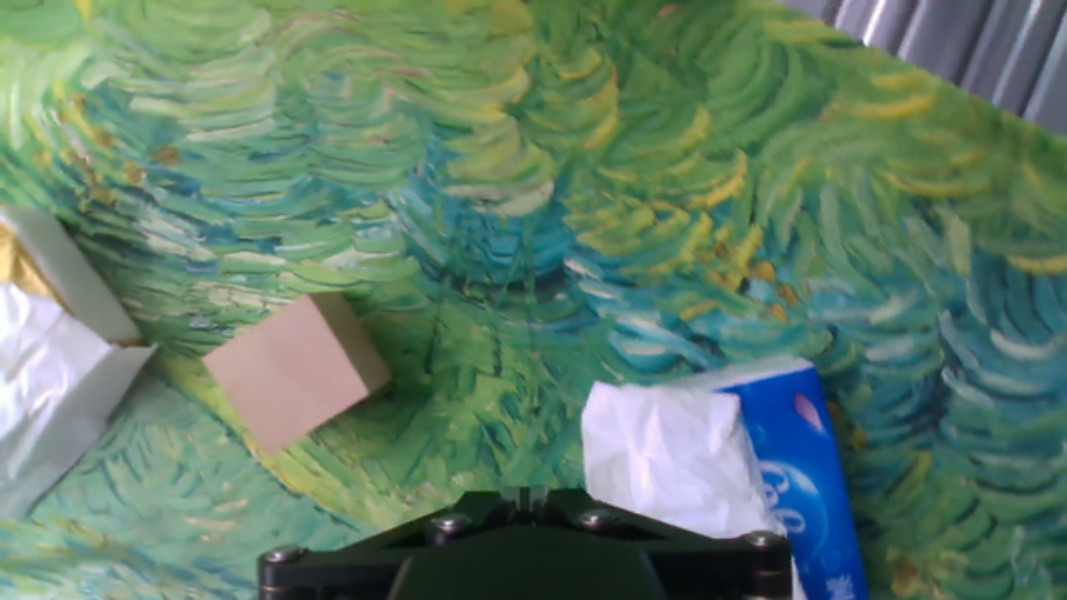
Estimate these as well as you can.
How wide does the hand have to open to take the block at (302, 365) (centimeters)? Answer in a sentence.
A gripper closing on the block at (302, 365) needs an opening of about 7.6 centimeters.
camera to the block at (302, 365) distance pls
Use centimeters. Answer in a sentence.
Measured from the camera, the block at (302, 365) is 36.9 centimeters away.
